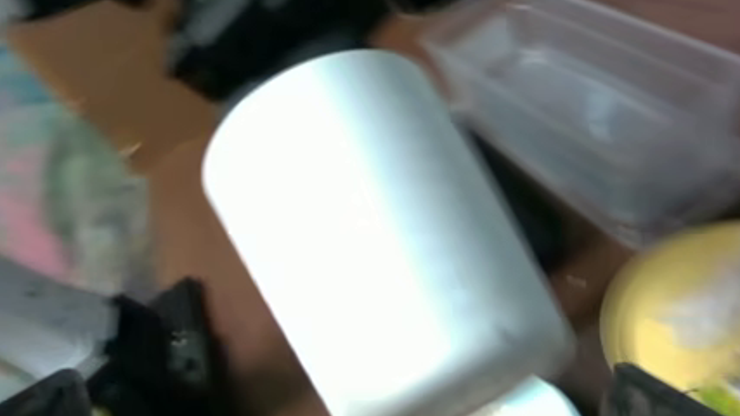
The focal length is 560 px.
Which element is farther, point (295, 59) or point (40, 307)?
point (40, 307)

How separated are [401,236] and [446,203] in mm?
14

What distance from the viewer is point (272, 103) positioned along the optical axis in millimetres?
141

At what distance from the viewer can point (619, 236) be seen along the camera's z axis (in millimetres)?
493

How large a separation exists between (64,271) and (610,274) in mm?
927

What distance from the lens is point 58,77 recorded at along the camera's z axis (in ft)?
2.679

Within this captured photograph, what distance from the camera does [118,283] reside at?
39.23 inches

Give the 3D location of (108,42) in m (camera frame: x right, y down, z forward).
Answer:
(-0.394, -0.249, 0.819)

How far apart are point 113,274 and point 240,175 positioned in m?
0.995

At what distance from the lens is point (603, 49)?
581 millimetres

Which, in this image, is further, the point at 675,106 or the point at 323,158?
the point at 675,106

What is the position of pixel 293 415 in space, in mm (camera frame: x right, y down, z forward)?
(-70, 189, 508)

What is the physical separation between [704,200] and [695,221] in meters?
0.023

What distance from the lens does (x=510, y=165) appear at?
0.594 meters

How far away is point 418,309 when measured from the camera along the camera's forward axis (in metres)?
0.129

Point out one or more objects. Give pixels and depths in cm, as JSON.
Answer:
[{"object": "cup", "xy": [375, 248], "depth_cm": 12.9}]

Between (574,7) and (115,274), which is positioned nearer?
(574,7)

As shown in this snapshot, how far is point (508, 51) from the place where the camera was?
27.33 inches
